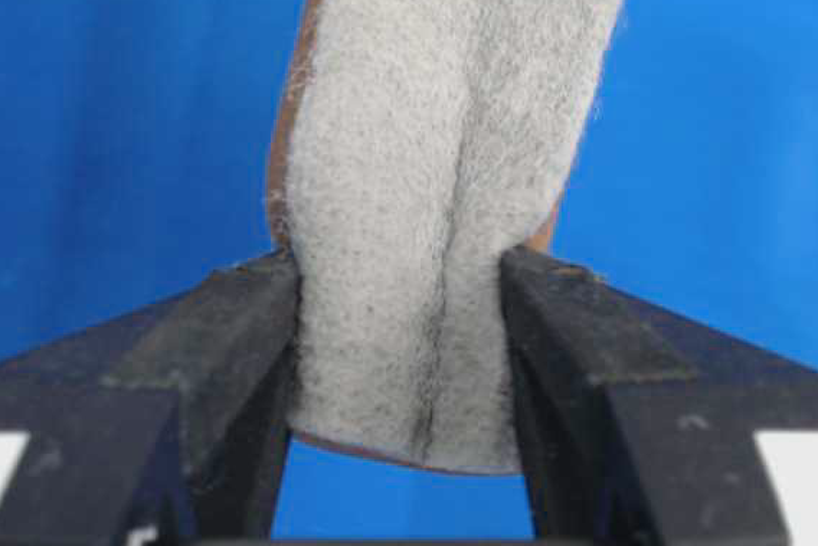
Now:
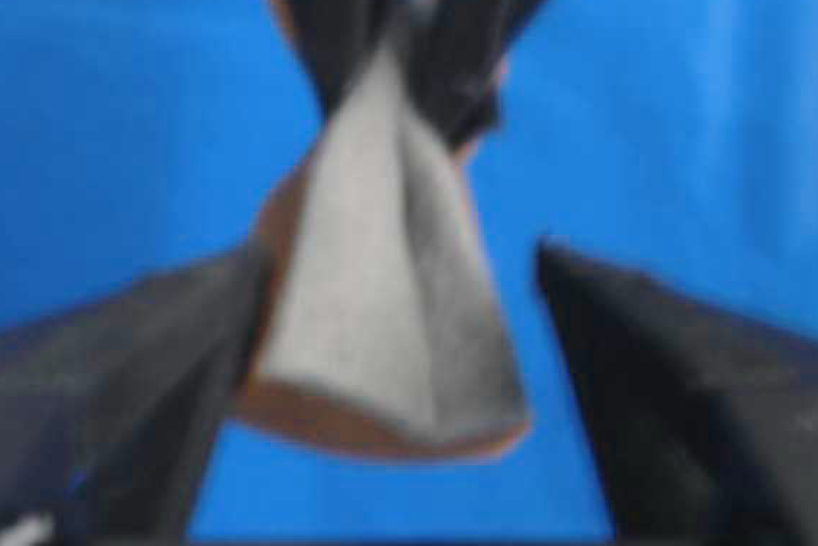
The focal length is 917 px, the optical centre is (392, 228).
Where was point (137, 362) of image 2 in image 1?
on the gripper
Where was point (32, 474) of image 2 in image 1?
on the gripper
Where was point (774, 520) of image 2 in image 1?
on the gripper
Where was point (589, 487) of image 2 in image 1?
out of view
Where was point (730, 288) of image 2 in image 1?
out of view
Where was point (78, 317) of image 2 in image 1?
on the gripper
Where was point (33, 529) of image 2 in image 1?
on the gripper
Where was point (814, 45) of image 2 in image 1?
out of view
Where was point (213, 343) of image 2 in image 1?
on the gripper
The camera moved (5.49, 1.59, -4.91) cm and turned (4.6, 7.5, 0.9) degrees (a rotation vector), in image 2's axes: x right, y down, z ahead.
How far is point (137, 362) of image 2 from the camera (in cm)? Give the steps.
In image 1: it moves with the camera, so can't triangulate
Depth by eye ≈ 10.8 cm
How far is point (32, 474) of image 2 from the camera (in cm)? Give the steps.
In image 1: it moves with the camera, so can't triangulate
Depth by eye ≈ 8.9 cm
